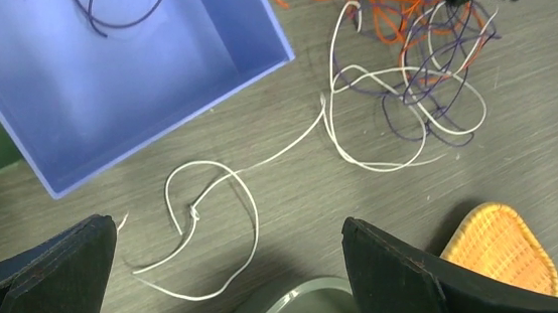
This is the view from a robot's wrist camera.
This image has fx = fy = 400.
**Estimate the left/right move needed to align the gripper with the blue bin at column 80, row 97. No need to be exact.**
4 inches left

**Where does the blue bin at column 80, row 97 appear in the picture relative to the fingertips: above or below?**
Above

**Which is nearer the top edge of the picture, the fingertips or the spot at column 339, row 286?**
The fingertips

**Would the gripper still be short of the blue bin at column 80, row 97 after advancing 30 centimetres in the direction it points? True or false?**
False

